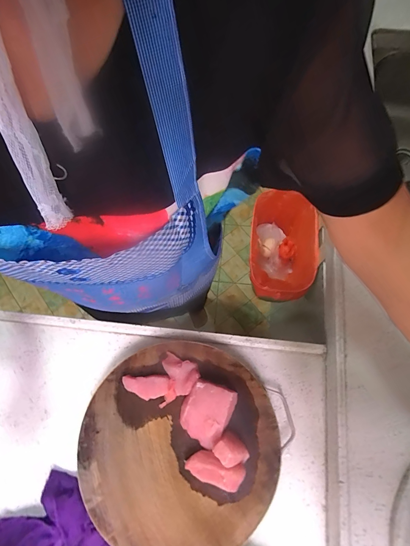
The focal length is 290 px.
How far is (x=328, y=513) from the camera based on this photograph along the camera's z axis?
1.502 ft

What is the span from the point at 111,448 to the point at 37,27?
1.720 ft

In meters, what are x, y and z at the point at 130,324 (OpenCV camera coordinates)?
(-0.143, 0.099, 0.557)

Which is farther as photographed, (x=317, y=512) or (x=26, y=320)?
(x=26, y=320)

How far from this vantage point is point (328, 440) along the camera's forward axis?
48.9cm

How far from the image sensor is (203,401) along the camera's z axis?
0.456 m

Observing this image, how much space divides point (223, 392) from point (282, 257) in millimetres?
423

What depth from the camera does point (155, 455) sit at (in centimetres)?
46.3

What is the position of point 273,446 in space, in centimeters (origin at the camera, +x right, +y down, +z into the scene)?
(10.9, 27.4, 45.9)

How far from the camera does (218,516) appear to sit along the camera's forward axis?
1.415ft

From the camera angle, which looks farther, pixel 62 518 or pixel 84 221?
pixel 62 518

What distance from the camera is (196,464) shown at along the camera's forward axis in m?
0.438

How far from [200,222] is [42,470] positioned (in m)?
0.524

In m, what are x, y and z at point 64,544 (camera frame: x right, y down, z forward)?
(-0.218, 0.420, 0.449)

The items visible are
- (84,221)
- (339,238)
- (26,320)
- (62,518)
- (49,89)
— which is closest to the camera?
(49,89)

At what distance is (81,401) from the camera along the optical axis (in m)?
0.524

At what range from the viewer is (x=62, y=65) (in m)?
0.135

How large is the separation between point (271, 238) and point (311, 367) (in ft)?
1.307

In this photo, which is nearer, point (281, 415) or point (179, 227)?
point (179, 227)

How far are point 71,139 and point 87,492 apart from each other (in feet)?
1.698

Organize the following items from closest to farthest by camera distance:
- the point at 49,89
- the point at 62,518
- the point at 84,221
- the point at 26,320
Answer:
the point at 49,89 < the point at 84,221 < the point at 62,518 < the point at 26,320

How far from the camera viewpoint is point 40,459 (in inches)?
19.69

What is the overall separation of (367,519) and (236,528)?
19.1 cm
